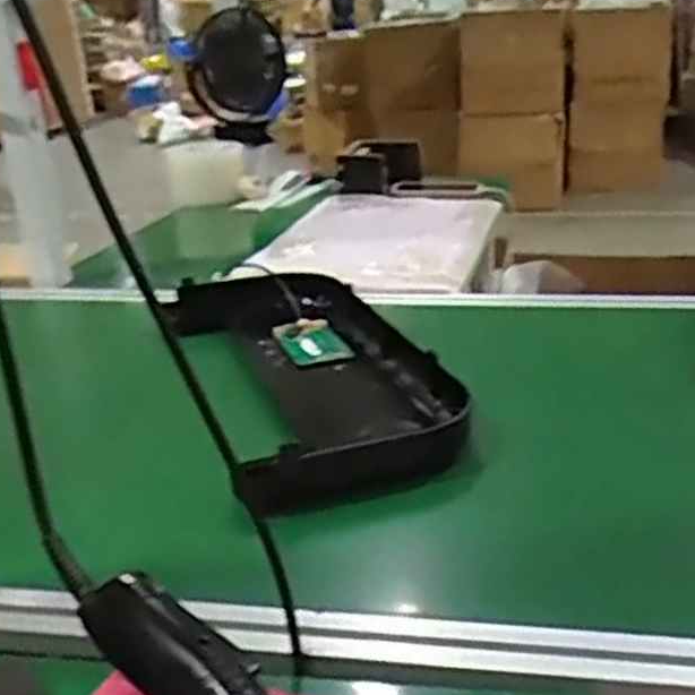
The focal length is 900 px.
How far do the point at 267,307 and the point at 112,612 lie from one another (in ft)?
2.121

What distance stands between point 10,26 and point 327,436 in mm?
696

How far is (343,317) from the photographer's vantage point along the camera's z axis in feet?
3.349

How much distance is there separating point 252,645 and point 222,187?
4.265 feet

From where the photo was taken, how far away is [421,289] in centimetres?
111.2

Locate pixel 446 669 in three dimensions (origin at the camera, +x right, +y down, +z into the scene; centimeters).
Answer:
(5.5, 17.9, 49.6)

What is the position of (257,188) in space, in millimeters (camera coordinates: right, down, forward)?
(-166, -295, 1690)

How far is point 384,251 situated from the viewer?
1.339m

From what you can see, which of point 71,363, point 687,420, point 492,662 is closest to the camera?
point 492,662

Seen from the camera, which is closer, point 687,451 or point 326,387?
point 687,451

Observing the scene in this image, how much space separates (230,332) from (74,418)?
0.455 metres

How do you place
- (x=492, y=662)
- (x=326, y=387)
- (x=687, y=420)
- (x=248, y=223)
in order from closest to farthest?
(x=492, y=662) → (x=687, y=420) → (x=326, y=387) → (x=248, y=223)

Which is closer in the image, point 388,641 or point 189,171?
point 388,641

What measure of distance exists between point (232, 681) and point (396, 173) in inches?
55.44

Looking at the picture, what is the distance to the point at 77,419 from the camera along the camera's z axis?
1354 mm

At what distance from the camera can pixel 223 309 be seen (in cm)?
103.9

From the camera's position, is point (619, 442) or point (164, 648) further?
point (619, 442)

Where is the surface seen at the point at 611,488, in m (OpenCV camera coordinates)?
(0.227, 0.121, 0.759)

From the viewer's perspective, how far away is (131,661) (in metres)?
0.419

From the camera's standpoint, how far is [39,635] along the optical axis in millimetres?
565

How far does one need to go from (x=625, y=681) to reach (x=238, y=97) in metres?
1.431

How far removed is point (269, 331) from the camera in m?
1.018

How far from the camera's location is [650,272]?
6.681 ft
